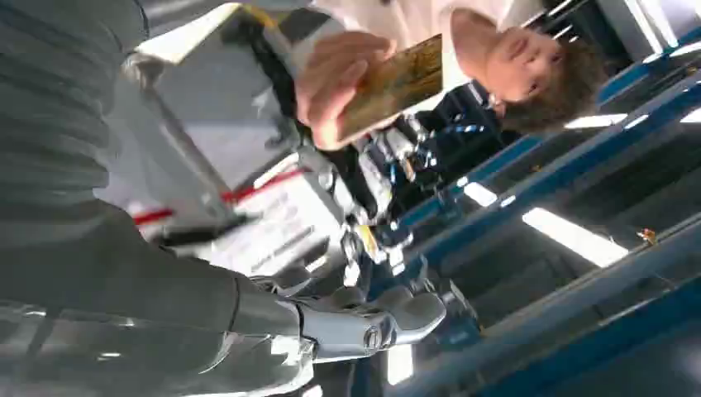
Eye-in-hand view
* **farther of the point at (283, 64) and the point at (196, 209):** the point at (283, 64)
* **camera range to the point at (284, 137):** 2.06 metres
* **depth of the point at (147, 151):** 1.36 metres
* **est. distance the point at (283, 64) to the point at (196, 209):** 1.16 metres
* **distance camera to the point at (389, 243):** 2.38 metres
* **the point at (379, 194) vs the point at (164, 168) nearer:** the point at (164, 168)
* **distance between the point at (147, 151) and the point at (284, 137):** 0.82 metres
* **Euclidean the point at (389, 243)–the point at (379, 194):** 0.42 metres
